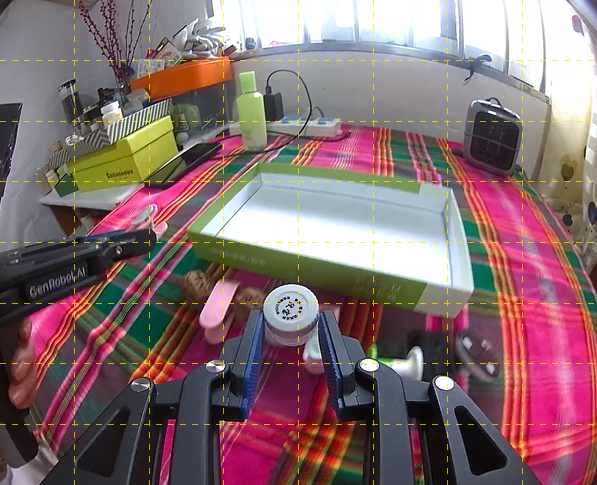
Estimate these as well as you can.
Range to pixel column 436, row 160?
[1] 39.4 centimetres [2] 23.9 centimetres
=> [1]
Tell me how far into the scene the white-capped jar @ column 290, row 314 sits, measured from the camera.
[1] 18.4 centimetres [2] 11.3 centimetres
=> [2]
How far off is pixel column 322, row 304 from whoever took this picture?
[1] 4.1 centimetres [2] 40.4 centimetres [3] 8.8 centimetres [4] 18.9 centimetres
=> [4]
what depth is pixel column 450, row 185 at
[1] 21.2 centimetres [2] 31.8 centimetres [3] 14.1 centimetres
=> [2]
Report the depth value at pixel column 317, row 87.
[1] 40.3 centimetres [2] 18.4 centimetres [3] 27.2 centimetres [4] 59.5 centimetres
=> [4]
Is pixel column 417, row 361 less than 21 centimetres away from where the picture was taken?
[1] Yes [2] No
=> [1]
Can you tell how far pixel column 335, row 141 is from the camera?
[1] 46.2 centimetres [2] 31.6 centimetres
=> [1]
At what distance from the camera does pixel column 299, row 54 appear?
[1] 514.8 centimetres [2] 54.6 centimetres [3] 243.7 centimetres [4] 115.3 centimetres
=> [2]
